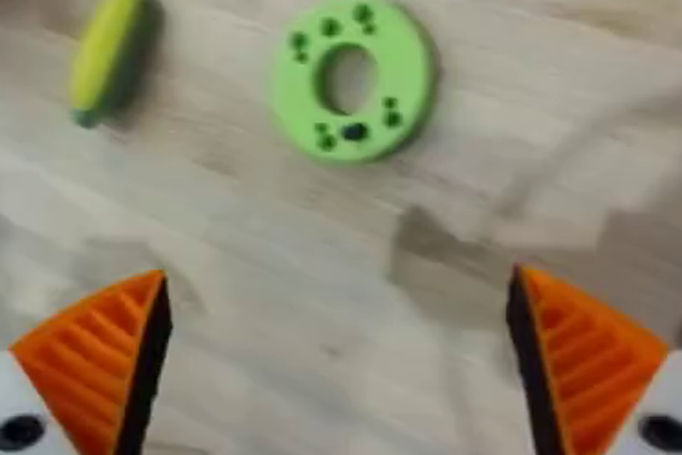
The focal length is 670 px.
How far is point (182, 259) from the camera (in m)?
0.433
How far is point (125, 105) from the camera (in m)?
0.436
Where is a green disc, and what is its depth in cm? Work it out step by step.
Position in the image: (365, 22)
Edge pixels: (272, 79), (433, 79)
Apparent size = 433 - 272 = 161 px
Physical size ≈ 8.9 cm
Depth = focal length · physical size / apparent size = 670 · 8.9 / 161 = 37.0 cm
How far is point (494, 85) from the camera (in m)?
0.345
